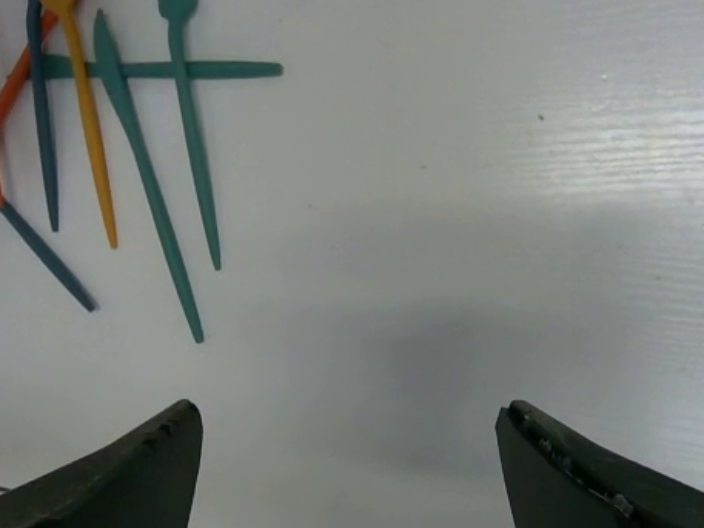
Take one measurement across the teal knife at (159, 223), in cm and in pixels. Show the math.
True size ~ 18.4 cm
Endpoints: (95, 21), (196, 340)
Size in pixels = sqrt((196 - 95)**2 + (340 - 21)**2) = 335 px
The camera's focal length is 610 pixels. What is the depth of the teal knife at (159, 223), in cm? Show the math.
Distance from the camera = focal length * true size / size in pixels = 610 * 18.4 / 335 = 33.5 cm
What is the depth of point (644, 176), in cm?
25.0
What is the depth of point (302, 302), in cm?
31.8
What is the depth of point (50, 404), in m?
0.40
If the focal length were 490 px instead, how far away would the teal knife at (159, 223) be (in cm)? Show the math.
Distance from the camera = focal length * true size / size in pixels = 490 * 18.4 / 335 = 26.9 cm
